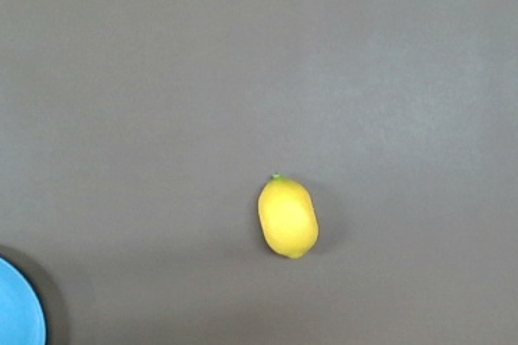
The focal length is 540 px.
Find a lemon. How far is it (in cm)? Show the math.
Position in the image: (289, 224)
Opposite edges: (275, 174), (298, 257)
Apparent span = √((298 - 275)² + (257 - 174)²) = 86 px
True span ≈ 9.2 cm
Distance from the camera = focal length · true span / apparent span = 540 · 9.2 / 86 = 57.8 cm
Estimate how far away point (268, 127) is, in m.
0.605
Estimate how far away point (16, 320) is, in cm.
62.7
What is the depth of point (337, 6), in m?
0.587
